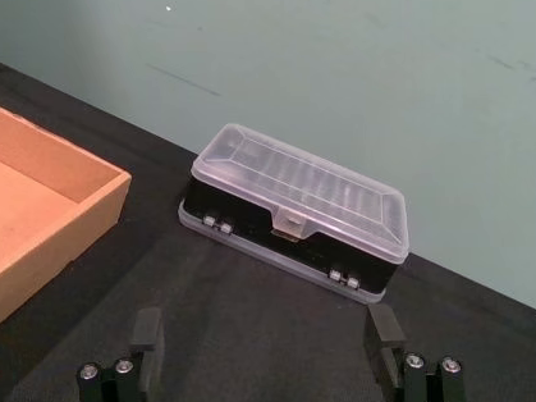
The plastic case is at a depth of 0.34 metres.
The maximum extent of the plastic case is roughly 0.15 metres.
